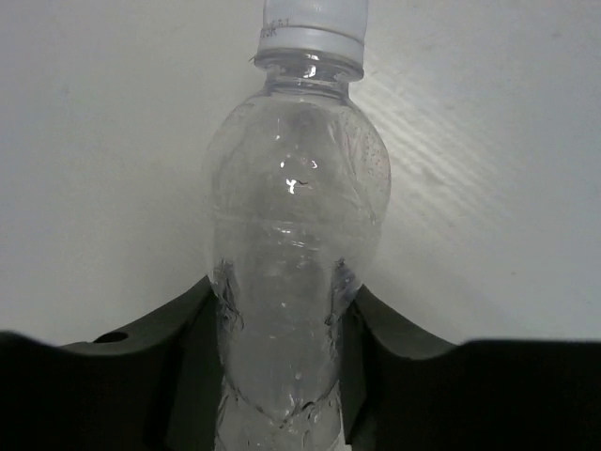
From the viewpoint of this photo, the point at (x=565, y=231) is 17.3 cm away.
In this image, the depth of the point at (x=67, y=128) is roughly 18.9 cm.
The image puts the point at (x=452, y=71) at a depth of 17.1 cm.
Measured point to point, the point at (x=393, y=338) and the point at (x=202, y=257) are 13.4 cm apart.
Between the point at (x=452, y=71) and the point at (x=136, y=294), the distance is 19.3 cm.
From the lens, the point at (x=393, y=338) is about 7.6 cm away.
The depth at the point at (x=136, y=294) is 19.5 cm.
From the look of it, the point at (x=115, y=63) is 18.3 cm from the camera.
